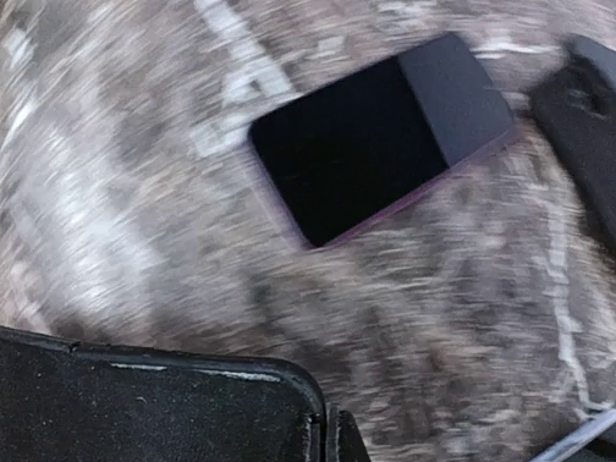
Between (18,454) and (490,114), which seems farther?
(490,114)

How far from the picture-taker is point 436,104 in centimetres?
21.3

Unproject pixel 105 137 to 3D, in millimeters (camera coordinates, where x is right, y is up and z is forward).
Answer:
(-102, 46, 191)

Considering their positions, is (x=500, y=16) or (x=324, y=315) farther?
(x=500, y=16)

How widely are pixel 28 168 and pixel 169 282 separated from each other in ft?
0.325

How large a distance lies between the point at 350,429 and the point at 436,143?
0.165 meters

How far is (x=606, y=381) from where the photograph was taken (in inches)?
8.07

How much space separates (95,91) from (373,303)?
7.05 inches

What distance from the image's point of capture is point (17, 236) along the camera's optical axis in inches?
7.06

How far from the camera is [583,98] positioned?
215 millimetres

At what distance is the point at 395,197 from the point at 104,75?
166 mm

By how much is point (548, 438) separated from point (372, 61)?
23.8 centimetres

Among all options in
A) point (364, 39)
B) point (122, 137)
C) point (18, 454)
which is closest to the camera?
point (18, 454)

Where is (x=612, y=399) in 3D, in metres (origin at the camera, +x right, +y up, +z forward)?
(0.193, -0.110, 0.204)

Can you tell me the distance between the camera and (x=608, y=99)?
21.3 cm

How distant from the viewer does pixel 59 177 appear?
0.186m

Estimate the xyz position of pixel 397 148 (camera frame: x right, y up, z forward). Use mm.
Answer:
(46, 42, 207)

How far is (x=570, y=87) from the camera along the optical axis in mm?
217

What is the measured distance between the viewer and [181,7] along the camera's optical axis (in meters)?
0.205

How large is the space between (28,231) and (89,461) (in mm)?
116

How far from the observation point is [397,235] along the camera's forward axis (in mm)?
201

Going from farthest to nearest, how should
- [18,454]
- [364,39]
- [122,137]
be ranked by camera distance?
[364,39], [122,137], [18,454]

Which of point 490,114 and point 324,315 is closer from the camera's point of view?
point 324,315
